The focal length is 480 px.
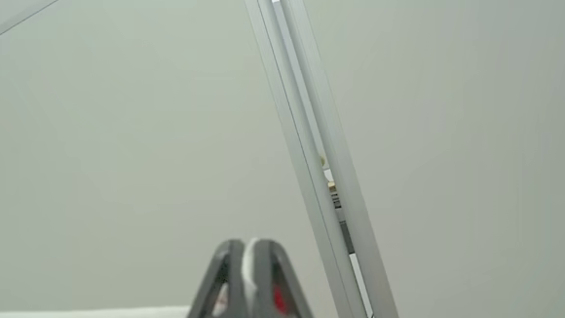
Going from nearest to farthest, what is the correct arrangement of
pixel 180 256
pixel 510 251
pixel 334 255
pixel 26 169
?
pixel 510 251 < pixel 334 255 < pixel 180 256 < pixel 26 169

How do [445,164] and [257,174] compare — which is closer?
[445,164]

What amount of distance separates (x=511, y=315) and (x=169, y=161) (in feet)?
1.788

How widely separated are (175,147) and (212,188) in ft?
0.314

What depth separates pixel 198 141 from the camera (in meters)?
0.764

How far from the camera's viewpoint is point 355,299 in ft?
2.147

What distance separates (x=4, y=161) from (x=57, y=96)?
17.5cm

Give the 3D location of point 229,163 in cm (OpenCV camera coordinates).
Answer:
(-8.3, 0.7, 74.1)

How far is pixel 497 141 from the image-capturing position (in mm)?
617

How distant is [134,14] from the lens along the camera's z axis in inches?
32.69

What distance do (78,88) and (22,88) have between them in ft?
0.442

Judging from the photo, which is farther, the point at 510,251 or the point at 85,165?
the point at 85,165

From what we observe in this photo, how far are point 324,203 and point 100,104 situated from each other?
43.6 centimetres

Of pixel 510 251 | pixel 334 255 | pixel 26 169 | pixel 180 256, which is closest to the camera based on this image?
pixel 510 251

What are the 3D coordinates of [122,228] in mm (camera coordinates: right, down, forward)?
(-274, 117, 789)

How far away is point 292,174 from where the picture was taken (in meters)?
0.705

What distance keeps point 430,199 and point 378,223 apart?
7.5cm

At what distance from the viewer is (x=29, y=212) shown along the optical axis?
858 mm

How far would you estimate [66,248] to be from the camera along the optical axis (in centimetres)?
82.0

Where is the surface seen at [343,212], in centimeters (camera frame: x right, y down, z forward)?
(8.6, 7.6, 68.2)

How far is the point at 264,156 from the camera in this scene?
2.375 ft

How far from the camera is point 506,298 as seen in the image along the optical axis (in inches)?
23.18

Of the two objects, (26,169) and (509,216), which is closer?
(509,216)
